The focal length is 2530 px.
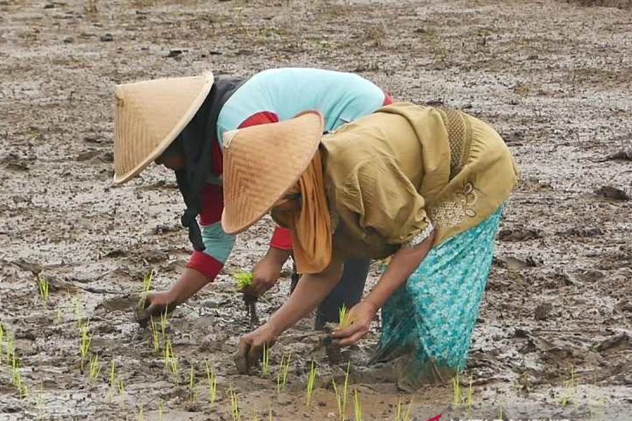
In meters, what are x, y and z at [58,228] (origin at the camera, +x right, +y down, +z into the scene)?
(-1.29, 0.09, 12.69)

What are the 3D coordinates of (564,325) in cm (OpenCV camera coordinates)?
(94, 43, 954)

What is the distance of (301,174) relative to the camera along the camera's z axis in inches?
279

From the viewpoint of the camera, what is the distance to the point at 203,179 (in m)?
8.40

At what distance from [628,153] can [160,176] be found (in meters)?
2.64

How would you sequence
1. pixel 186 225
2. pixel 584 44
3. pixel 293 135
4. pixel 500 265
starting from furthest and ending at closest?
pixel 584 44 > pixel 500 265 > pixel 186 225 > pixel 293 135

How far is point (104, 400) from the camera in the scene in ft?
28.0

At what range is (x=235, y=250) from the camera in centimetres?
1191

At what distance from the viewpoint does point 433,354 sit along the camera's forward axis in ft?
27.3

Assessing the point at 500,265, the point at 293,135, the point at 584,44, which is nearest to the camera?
the point at 293,135

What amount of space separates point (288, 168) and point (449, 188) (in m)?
1.02

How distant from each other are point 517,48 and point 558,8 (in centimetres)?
371

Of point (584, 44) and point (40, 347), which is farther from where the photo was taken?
point (584, 44)

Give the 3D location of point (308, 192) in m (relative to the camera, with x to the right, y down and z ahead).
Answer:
(-0.02, -0.05, 7.35)

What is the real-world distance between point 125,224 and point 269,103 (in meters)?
4.31

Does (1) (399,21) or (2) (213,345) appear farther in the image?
(1) (399,21)

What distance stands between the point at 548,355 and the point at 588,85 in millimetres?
9081

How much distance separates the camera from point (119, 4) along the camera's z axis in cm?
2805

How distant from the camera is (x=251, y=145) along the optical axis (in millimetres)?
7242

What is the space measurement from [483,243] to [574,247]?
3.21 meters

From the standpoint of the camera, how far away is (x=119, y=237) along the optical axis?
12325 millimetres

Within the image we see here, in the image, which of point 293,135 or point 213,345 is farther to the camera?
point 213,345

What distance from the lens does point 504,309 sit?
10.0 m
